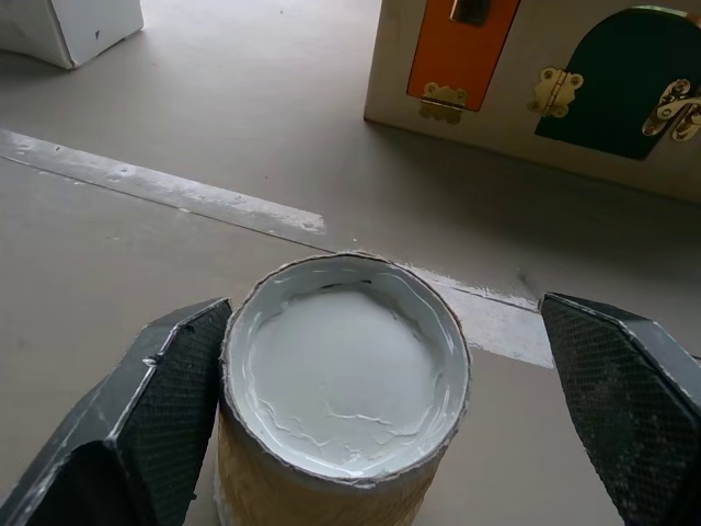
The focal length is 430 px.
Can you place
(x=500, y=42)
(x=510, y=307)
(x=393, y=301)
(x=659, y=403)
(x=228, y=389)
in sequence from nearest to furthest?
(x=659, y=403) < (x=228, y=389) < (x=393, y=301) < (x=510, y=307) < (x=500, y=42)

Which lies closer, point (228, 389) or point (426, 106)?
point (228, 389)

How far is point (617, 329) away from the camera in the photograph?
72 mm

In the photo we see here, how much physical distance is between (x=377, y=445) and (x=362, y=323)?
28 mm

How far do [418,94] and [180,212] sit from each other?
170 mm

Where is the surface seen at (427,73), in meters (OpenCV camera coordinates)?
(0.051, -0.119, 0.270)

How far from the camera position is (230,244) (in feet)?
0.635

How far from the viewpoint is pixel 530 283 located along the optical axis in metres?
0.204

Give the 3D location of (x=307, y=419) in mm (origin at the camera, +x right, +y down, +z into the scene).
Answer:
(-8, 31, 85)

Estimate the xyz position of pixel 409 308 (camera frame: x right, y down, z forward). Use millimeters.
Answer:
(15, 11, 105)

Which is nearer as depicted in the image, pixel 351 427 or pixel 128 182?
pixel 351 427

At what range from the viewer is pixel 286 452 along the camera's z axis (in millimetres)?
79

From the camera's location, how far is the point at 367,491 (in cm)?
7.9

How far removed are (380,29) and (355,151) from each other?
0.074 meters

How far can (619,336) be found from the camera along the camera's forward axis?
7.1 cm

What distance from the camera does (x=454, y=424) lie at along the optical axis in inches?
3.38

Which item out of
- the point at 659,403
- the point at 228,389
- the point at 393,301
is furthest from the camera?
the point at 393,301

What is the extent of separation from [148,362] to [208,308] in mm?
22

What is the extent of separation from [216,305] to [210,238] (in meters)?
0.110

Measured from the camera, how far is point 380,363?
9.5cm

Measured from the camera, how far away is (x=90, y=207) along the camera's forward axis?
0.198 metres

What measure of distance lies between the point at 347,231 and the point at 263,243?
0.138 ft
